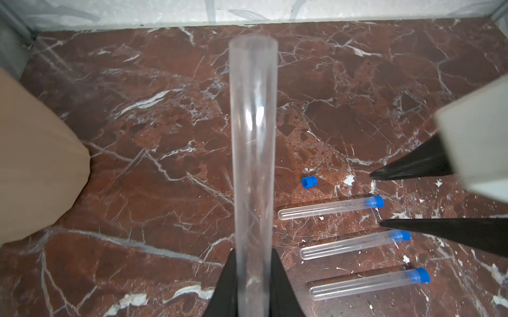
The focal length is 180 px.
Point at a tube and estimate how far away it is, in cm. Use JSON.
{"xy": [374, 201], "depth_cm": 26.6}
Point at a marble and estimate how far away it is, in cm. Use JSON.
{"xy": [131, 255], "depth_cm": 23.2}
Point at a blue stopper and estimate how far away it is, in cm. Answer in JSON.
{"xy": [309, 181], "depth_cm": 27.2}
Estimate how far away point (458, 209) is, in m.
0.29
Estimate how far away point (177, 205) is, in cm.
25.8
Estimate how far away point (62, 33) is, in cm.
36.5
